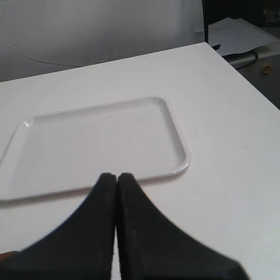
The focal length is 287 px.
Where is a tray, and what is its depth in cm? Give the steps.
Location: (96, 146)
Endpoints: (0, 161), (180, 133)
Span in the image = sqrt((180 - 0)^2 + (161 - 133)^2) = 182 px
True span: about 27.3 cm
Depth = focal length * true span / span in the image = 287 * 27.3 / 182 = 43.1 cm
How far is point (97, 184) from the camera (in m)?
0.103
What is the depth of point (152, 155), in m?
0.402
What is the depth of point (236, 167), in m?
0.360
